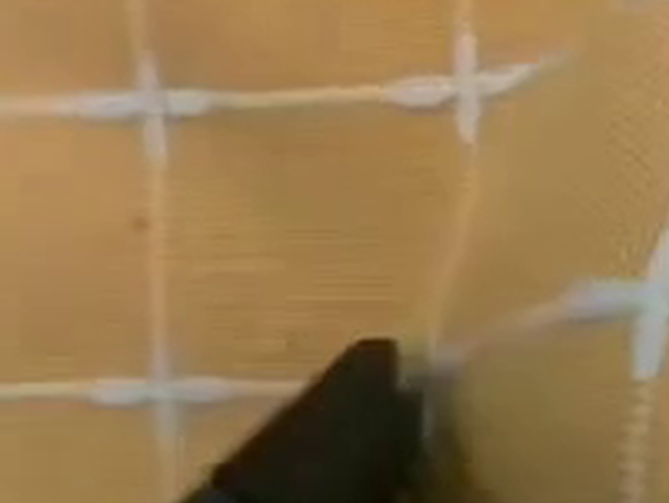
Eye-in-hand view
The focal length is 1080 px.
pixel (88, 274) observed depth - 14 cm
pixel (614, 21) to pixel (434, 278) dist - 4 cm
pixel (198, 128) range from camera - 13 cm
camera depth of pixel (564, 14) - 12 cm
pixel (38, 254) distance from viewpoint - 14 cm
pixel (564, 14) / pixel (1, 358) distance - 8 cm
